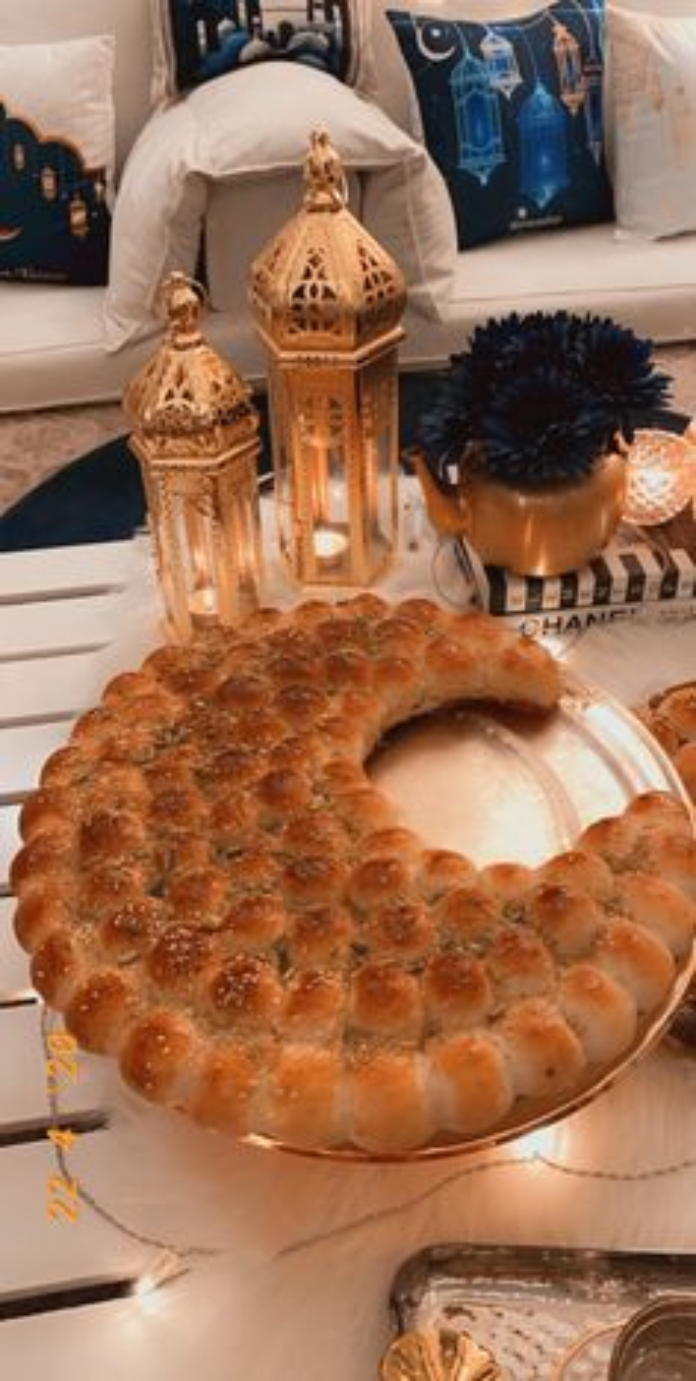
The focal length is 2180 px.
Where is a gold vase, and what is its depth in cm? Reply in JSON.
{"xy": [529, 517], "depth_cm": 171.1}
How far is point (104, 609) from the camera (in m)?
1.865
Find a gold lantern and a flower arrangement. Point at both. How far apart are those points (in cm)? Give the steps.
Gold lantern: at (328, 382), depth: about 172.4 cm
Flower arrangement: at (541, 399), depth: about 166.6 cm
Difference across the image: about 16.4 cm
Depth difference = 172.4 - 166.6 = 5.8 cm
Straight-line distance = sqrt(difference across the image^2 + depth difference^2) = sqrt(16.4^2 + 5.8^2) = 17.4 cm
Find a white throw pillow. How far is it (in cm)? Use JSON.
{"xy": [263, 151], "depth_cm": 257.2}
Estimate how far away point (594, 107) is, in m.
2.838
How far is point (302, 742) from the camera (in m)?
1.513
